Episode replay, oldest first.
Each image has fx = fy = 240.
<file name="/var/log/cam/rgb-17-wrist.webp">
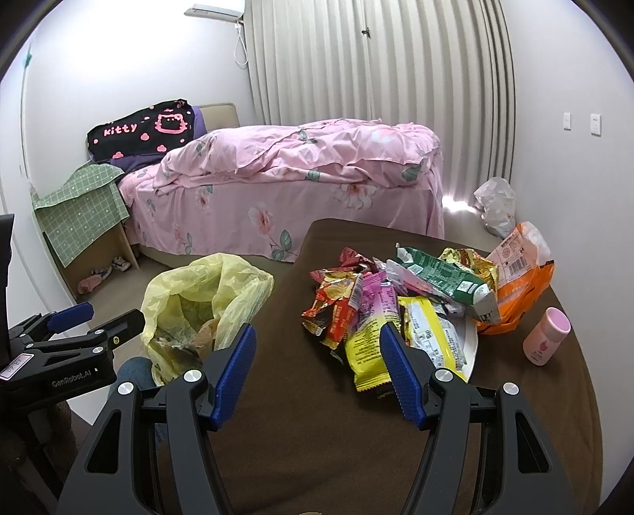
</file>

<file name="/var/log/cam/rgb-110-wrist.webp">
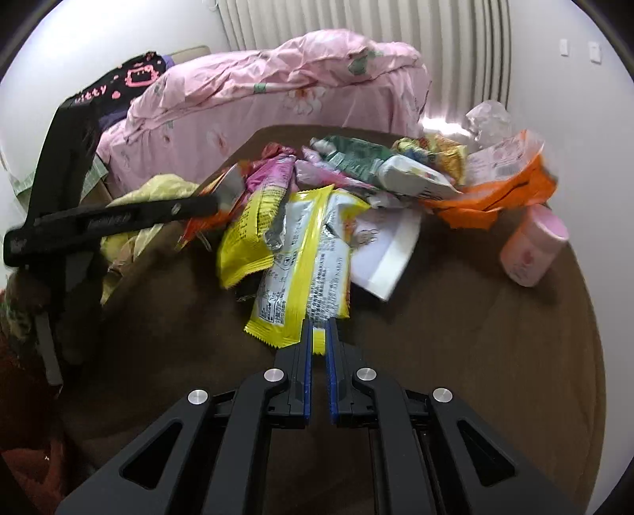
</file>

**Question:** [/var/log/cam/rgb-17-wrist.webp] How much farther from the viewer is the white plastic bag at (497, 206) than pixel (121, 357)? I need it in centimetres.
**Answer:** by 57.4 centimeters

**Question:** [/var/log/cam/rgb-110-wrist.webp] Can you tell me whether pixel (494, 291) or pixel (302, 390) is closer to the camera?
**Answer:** Pixel (302, 390), it seems.

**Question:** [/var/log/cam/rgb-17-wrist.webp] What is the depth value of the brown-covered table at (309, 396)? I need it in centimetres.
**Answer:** Looks like 21.3 centimeters.

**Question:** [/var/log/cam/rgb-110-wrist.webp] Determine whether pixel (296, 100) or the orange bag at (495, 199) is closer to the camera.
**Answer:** Pretty sure it's the orange bag at (495, 199).

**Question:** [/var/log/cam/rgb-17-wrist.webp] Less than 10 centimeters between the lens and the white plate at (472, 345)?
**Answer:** no

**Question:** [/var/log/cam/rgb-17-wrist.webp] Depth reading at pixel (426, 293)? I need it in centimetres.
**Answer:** Maybe 26.9 centimeters.

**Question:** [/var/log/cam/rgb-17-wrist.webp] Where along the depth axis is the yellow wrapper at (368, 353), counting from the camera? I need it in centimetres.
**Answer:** It's about 20.7 centimeters away.

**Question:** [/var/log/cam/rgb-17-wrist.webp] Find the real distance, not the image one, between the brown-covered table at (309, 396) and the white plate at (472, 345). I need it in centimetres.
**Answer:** Looks like 18.5 centimeters.

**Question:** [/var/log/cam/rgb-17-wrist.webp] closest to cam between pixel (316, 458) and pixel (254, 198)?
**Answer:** Pixel (316, 458), I think.

